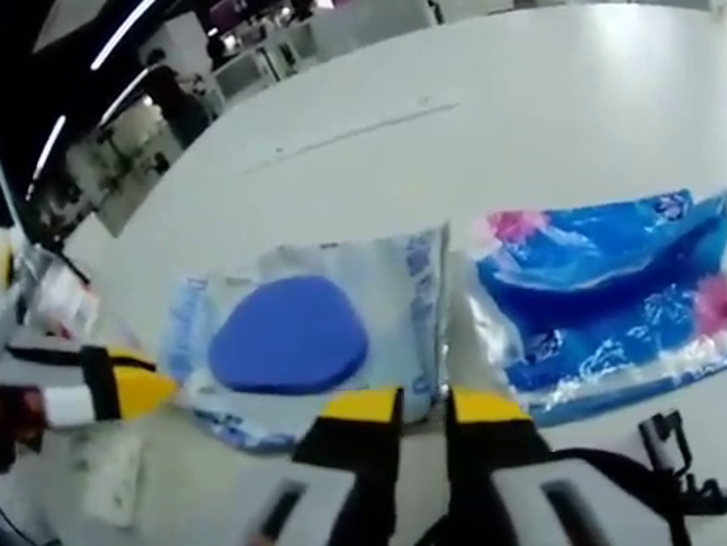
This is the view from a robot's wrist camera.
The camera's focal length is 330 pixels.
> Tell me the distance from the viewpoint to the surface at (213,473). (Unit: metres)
Approx. 0.156 m
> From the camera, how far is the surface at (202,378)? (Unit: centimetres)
Approx. 19.6 cm
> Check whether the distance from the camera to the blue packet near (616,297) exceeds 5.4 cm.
Yes
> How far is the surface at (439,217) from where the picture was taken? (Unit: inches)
Approx. 8.2 in
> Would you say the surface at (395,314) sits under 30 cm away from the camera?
Yes
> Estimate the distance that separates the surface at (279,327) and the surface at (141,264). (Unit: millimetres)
Approx. 352 mm
